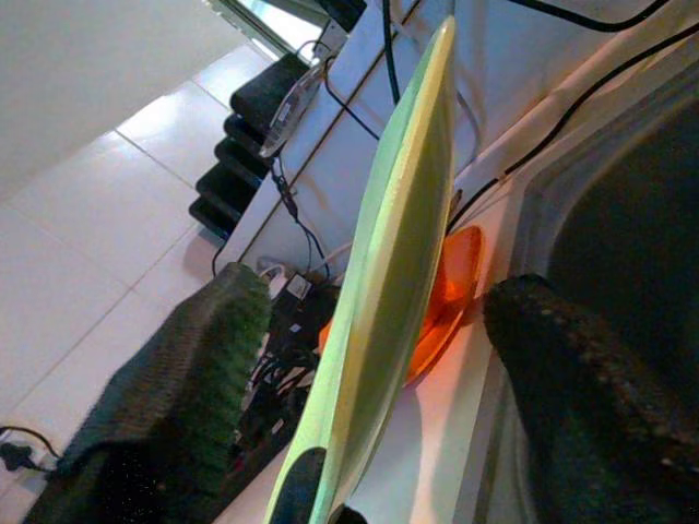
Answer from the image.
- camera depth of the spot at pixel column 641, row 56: 37 centimeters
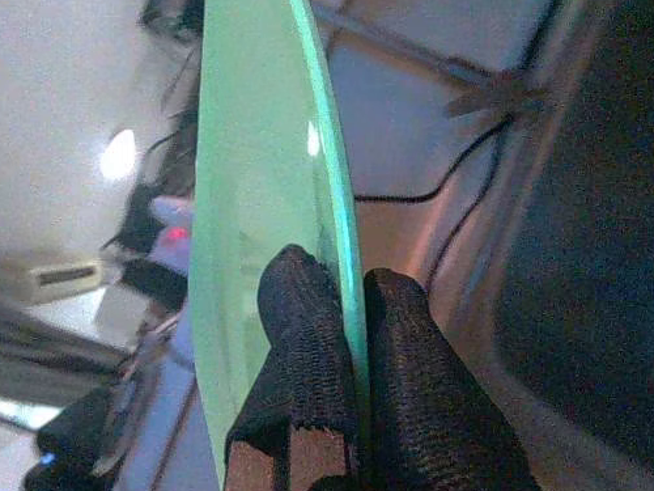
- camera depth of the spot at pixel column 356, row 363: 7 centimeters
